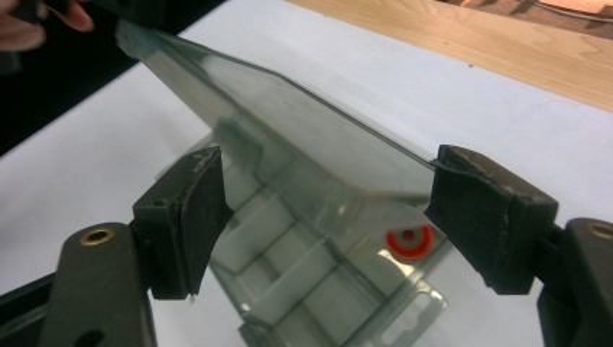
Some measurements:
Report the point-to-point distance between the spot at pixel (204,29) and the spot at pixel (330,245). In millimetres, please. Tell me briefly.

~420 mm

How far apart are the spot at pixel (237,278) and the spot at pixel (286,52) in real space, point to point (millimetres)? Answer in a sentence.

That's roughly 267 mm.

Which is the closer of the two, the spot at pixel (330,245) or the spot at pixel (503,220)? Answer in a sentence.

The spot at pixel (503,220) is closer.

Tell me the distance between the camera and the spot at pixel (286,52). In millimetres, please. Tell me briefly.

377 mm, roughly.

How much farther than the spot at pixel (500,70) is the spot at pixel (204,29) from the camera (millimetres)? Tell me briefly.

179 mm farther.

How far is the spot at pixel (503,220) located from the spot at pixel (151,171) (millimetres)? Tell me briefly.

About 329 mm apart.

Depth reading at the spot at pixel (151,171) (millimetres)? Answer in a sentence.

I'd say 328 mm.

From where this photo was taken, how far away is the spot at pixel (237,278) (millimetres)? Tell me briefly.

Around 230 mm.

